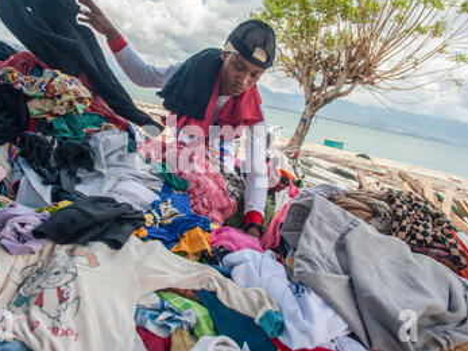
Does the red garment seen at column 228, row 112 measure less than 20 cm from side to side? no
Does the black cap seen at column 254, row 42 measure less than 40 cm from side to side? yes
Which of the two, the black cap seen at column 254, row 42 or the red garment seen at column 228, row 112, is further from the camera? The red garment.
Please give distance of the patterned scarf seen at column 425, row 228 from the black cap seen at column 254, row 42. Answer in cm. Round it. About 89 cm, straight-line.
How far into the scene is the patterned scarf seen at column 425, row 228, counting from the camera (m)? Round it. Somewhere near 0.99 m.
